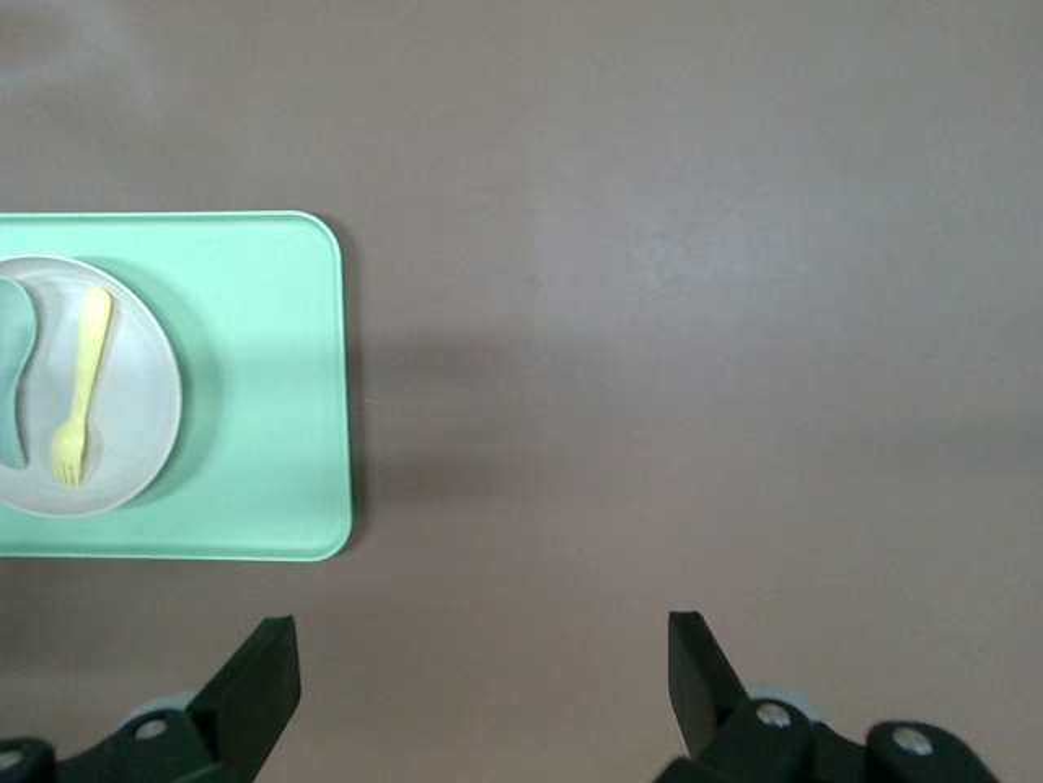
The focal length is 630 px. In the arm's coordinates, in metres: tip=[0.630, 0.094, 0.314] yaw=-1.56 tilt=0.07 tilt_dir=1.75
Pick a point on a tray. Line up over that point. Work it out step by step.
Tray: at (259, 392)
Going straight down, the gripper lands at: (535, 420)
Error right in the image ~ -0.210 m
Error up in the image ~ 0.022 m
Image right, in the arm's axes = (cos(yaw), sin(yaw)) = (cos(-1.56), sin(-1.56)) = (0.011, -1.000)
Image up, in the arm's axes = (-sin(yaw), cos(yaw)) = (1.000, 0.011)
Move = error right * image right + error up * image up = -0.210 * (0.011, -1.000) + 0.022 * (1.000, 0.011) = (0.020, 0.210) m
Target = tip + move = (0.630, 0.094) + (0.020, 0.210) = (0.650, 0.304) m
Distance to move = sqrt(0.020**2 + 0.210**2) = 0.211 m
Lined up before the move (within 0.02 m)? 0.211 >= 0.02, so no
